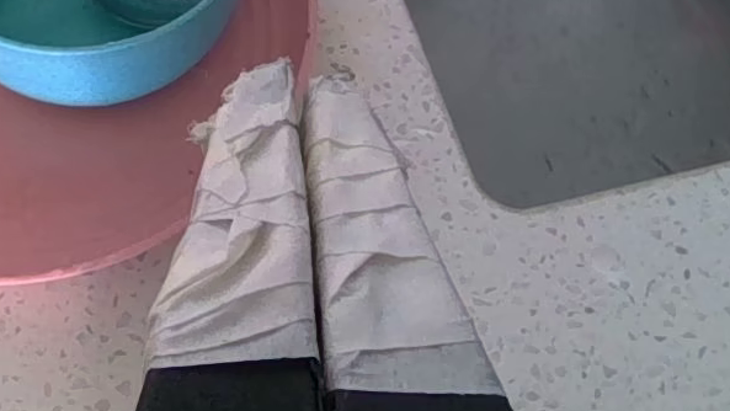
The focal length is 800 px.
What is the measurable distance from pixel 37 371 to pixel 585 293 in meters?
0.187

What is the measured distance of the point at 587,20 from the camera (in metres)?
0.614

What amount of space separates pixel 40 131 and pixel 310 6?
10.3cm

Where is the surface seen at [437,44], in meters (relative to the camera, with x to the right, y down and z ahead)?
(0.050, -0.115, 0.580)

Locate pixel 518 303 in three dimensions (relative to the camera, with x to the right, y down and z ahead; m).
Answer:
(0.051, 0.033, 0.294)

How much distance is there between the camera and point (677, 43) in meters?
0.619

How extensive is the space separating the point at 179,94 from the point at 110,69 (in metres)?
0.040

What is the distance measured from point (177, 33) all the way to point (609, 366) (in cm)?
18.2

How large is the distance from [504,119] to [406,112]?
27.1 centimetres

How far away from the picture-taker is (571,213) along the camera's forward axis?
30.9 centimetres

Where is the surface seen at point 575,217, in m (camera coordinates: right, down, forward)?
(0.074, 0.003, 0.309)

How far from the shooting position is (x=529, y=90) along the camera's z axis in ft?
1.904

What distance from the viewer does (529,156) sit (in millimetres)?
559

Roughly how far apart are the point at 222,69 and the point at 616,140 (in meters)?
0.370

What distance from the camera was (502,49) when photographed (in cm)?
58.9

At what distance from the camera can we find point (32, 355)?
244 millimetres

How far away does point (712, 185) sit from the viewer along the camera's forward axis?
1.062 feet

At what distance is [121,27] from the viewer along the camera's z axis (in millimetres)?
271
